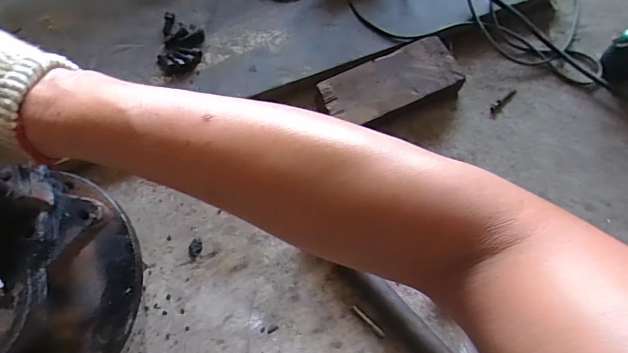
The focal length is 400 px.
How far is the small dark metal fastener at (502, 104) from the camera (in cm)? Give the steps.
Opposite edges: (489, 114), (516, 89)
True size ≈ 5.7 cm
Apparent size = √((516 − 489)² + (114 − 89)²) = 37 px
Distance = focal length × true size ÷ apparent size = 400 × 5.7 ÷ 37 = 61.6 cm
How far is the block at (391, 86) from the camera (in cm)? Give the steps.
Opposite edges: (325, 107), (455, 58)
True size ≈ 21.6 cm
Apparent size = √((455 − 325)² + (107 − 58)²) = 139 px
Distance = focal length × true size ÷ apparent size = 400 × 21.6 ÷ 139 = 62.2 cm
